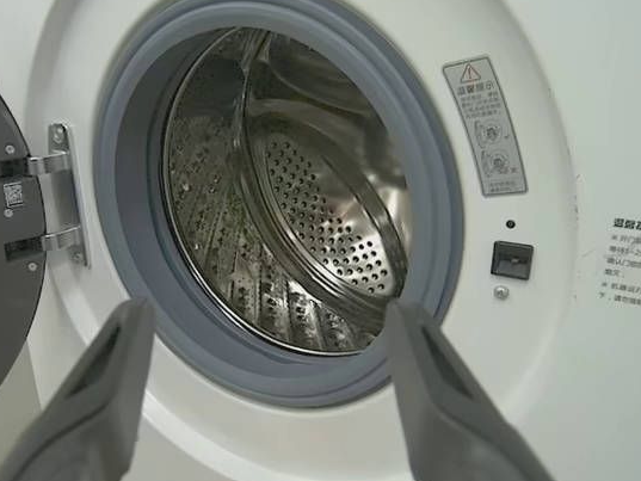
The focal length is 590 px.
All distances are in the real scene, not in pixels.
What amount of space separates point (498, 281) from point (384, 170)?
34.8 cm

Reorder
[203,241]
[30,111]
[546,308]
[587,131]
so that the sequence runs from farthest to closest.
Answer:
[203,241], [30,111], [546,308], [587,131]

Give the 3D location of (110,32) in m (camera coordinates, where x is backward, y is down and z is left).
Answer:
(-0.445, -0.167, 0.170)

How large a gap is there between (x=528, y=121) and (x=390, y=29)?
9.6 centimetres

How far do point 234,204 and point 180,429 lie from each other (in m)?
0.266

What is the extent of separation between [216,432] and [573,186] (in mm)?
377

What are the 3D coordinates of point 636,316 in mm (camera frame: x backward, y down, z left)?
(-329, 40, -164)

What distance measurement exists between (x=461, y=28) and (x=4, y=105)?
1.204ft

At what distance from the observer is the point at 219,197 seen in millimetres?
666

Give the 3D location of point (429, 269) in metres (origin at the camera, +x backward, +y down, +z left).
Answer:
(-0.392, 0.018, -0.068)

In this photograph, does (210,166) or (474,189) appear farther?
(210,166)

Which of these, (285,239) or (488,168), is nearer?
(488,168)

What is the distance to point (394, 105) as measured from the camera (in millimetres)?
365

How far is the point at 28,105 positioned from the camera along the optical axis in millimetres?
491

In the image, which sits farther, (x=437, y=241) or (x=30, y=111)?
(x=30, y=111)

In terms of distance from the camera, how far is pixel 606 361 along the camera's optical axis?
0.343 m

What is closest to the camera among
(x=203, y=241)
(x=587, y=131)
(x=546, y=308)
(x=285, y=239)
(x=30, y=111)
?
(x=587, y=131)

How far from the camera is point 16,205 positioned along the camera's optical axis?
48.2cm

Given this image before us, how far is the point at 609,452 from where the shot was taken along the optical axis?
0.358 meters

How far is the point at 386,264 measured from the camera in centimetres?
75.2

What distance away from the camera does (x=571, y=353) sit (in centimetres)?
35.1

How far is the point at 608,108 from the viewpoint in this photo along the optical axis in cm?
30.4

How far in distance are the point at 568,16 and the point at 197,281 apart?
0.406 meters
